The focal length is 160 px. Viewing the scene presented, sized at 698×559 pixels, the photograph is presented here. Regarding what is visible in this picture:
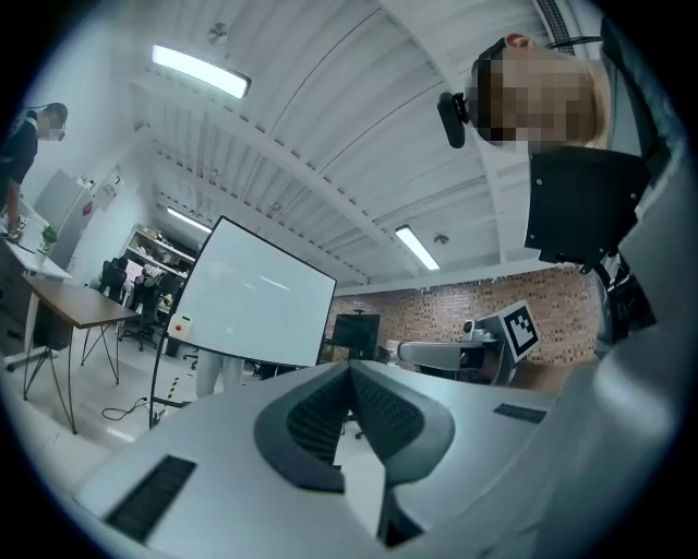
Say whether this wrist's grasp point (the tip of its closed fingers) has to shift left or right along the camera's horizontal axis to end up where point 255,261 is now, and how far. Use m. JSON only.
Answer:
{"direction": "left", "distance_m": 0.840}

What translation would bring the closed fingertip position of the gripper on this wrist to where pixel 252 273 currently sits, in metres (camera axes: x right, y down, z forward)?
(-0.851, -0.073, 1.194)

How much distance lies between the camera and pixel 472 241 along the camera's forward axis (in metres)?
2.874

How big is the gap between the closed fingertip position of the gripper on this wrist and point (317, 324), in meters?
1.728

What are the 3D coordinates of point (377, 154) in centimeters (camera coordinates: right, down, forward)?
(35.5, -156.5, 183.7)

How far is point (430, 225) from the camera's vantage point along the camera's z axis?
110.43 inches

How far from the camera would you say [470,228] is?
2.606 metres

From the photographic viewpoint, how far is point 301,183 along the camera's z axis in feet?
8.129

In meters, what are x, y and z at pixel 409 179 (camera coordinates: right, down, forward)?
(0.841, -1.368, 2.082)

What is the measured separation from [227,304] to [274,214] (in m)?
2.766

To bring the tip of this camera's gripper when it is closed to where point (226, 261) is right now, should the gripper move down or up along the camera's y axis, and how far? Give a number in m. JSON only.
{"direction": "up", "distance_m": 0.169}

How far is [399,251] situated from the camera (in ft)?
11.723

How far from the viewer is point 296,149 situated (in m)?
1.892

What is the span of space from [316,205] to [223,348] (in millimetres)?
2676

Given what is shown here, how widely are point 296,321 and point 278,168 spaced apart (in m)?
2.334

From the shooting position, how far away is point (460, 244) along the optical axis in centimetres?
302.1

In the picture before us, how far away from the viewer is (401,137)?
5.126ft

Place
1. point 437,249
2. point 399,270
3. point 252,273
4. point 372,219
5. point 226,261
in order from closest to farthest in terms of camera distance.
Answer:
point 226,261 → point 252,273 → point 372,219 → point 437,249 → point 399,270

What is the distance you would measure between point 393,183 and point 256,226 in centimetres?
337.2

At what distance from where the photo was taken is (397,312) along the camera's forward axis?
163.25 inches

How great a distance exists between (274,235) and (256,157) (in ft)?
6.228

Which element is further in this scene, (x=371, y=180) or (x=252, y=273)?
(x=371, y=180)

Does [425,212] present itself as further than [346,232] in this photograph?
No

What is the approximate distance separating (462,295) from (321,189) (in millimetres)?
3486

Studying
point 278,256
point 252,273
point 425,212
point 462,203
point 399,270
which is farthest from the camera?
point 399,270

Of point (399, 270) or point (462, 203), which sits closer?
point (462, 203)

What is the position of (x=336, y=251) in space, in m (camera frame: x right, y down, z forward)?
(-0.367, -0.641, 4.332)
